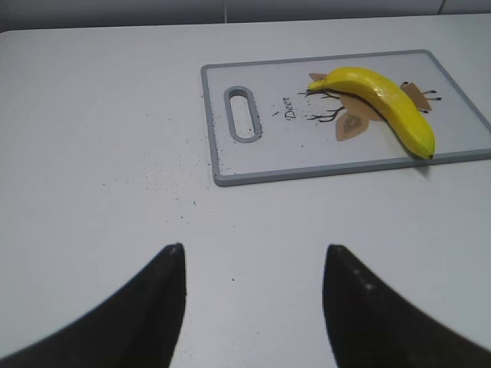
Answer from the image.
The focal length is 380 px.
1. How far am I from the cutting board at [254, 165], measured at the fingertips?
a: 122 cm
b: 79 cm
c: 33 cm
d: 51 cm
c
